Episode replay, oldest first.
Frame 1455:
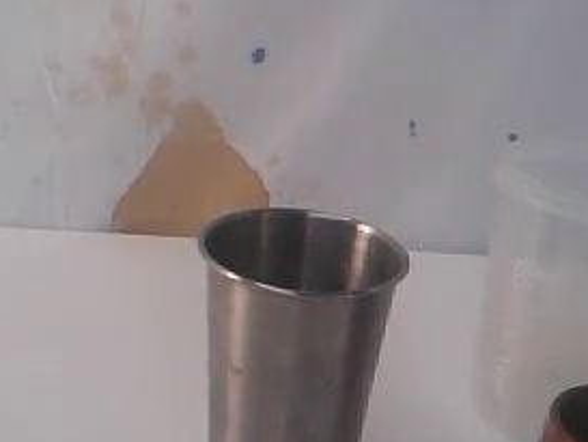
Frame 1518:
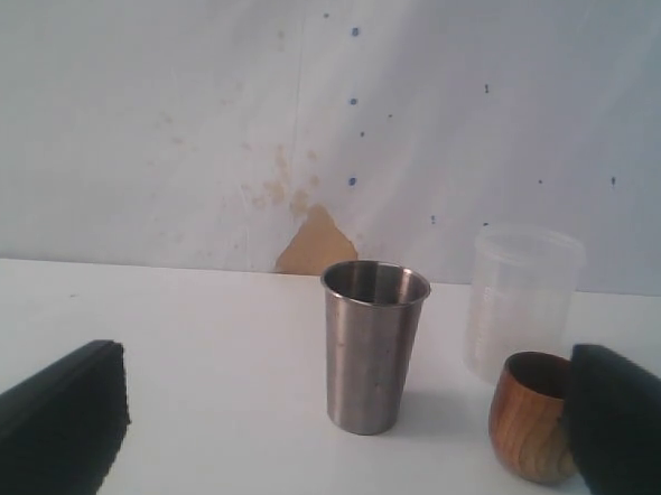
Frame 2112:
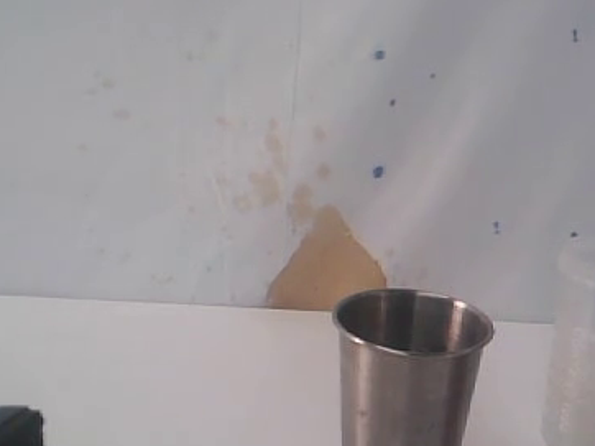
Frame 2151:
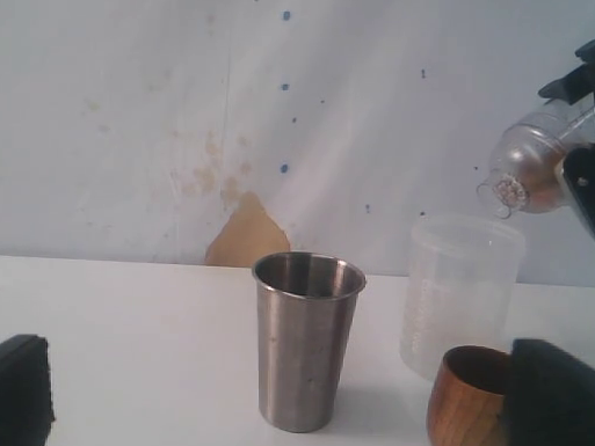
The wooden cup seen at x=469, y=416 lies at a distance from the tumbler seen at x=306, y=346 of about 11.8 centimetres.
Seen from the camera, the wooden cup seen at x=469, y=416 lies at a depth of 39.7 centimetres.
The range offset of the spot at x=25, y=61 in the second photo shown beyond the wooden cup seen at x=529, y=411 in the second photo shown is 27.5 centimetres.
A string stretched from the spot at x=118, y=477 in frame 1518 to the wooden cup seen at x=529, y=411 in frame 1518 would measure 29.1 centimetres.
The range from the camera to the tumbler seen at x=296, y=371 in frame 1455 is 41.9 centimetres.
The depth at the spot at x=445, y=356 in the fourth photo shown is 43.2 centimetres.
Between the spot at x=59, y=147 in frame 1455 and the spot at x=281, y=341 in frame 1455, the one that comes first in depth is the spot at x=281, y=341 in frame 1455.
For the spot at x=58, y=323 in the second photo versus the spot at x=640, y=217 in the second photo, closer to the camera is the spot at x=58, y=323 in the second photo.
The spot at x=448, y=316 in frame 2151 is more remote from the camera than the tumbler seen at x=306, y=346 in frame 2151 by 10.2 centimetres.
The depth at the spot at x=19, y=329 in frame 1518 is 57.7 centimetres.
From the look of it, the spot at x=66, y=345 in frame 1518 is 55.3 centimetres from the camera.
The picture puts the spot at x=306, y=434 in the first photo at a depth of 43.6 centimetres.
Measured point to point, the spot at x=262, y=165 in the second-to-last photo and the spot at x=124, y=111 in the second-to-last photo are 12.7 centimetres apart.
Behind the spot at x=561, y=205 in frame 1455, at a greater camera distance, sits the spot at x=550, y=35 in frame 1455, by 22.6 centimetres.
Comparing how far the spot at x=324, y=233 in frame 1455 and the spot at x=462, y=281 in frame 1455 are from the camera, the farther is the spot at x=462, y=281 in frame 1455.
